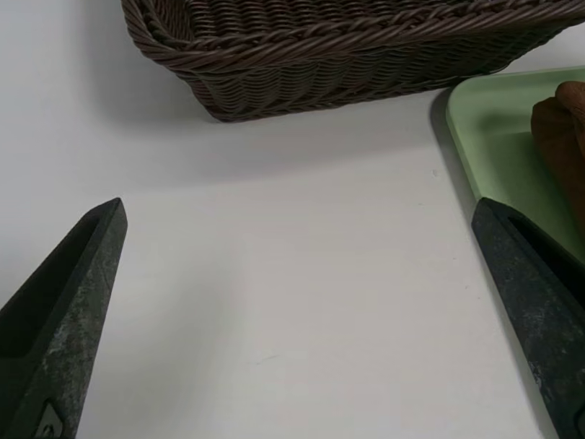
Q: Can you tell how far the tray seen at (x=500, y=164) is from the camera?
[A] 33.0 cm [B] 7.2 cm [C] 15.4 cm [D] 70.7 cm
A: [A]
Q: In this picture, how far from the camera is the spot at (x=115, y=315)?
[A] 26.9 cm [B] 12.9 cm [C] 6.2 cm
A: [A]
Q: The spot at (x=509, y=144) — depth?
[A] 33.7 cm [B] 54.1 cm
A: [A]
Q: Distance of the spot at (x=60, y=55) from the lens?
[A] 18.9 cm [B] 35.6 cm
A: [B]
